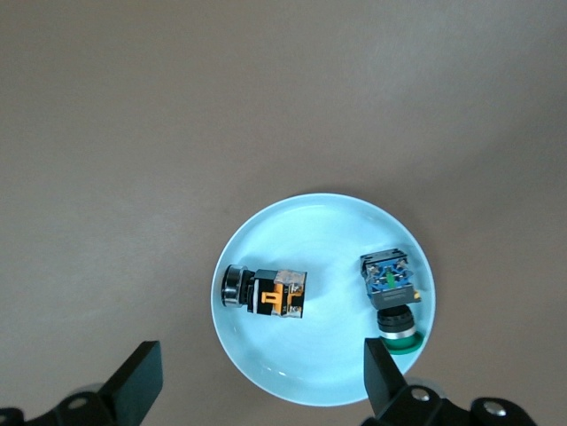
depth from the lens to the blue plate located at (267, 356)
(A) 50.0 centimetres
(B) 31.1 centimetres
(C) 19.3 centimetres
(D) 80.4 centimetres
(B)
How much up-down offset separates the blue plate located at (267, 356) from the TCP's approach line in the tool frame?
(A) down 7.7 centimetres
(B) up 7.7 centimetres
(A)
